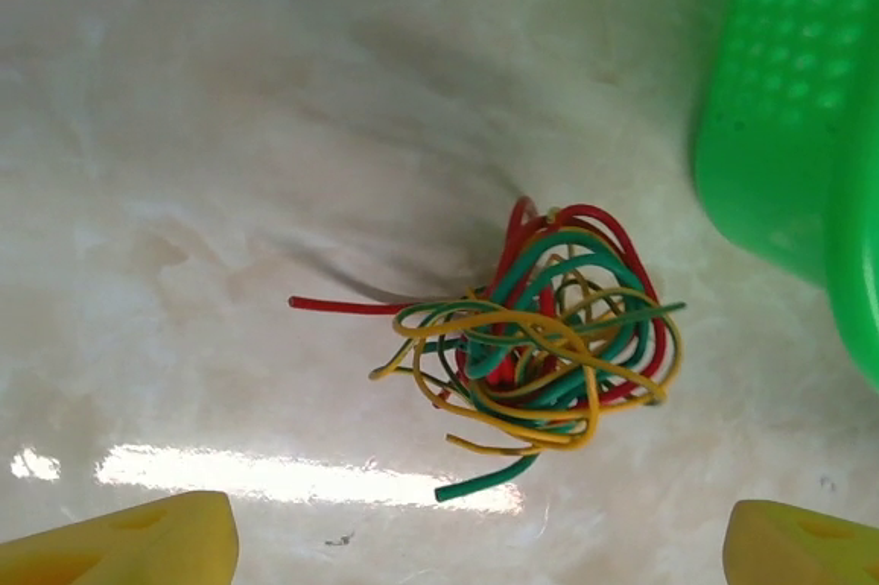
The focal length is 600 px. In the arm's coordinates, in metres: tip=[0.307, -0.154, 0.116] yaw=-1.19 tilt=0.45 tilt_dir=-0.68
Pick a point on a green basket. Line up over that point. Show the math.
Green basket: at (837, 154)
Where the gripper would land: (352, 344)
Offset right in the image ≈ 0.082 m
Offset up in the image ≈ 0.057 m
Image right, in the arm's axes = (cos(yaw), sin(yaw)) = (cos(-1.19), sin(-1.19)) = (0.372, -0.928)
Image up, in the arm's axes = (-sin(yaw), cos(yaw)) = (0.928, 0.372)
Move = offset right · image right + offset up · image up = 0.082 · (0.372, -0.928) + 0.057 · (0.928, 0.372) = (0.083, -0.055) m
Target = tip + move = (0.307, -0.154) + (0.083, -0.055) = (0.390, -0.209) m
Length of the move = √(0.083² + (-0.055)²) = 0.100 m
Lined up before moving (within 0.02 m)? 0.100 ≥ 0.02, so no
